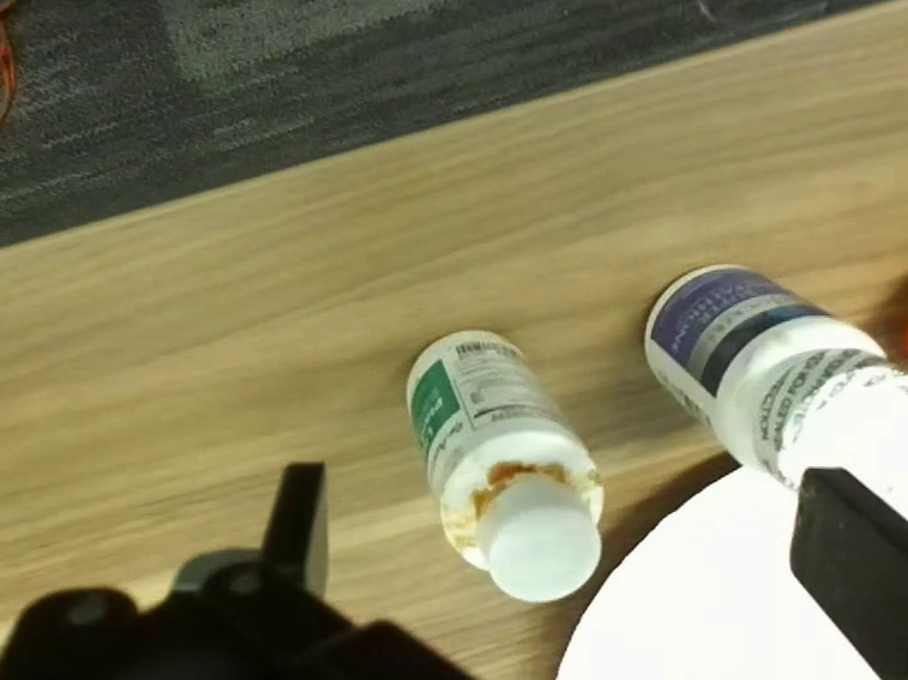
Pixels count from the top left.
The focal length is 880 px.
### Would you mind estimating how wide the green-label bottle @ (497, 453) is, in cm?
3.9

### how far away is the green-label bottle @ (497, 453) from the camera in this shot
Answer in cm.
21.4

